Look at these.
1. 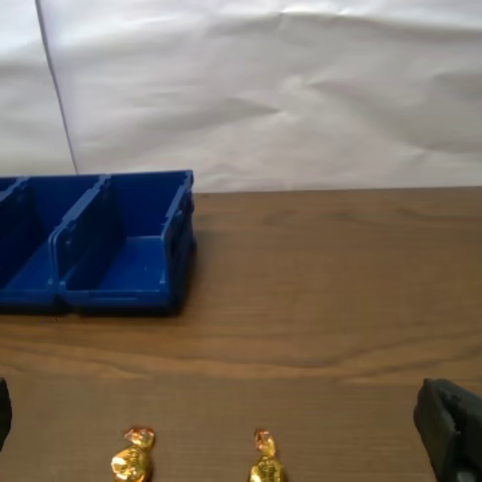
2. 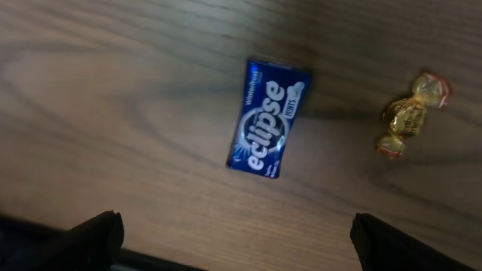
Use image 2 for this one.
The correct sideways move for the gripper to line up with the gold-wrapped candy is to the right.
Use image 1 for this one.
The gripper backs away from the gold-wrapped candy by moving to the right.
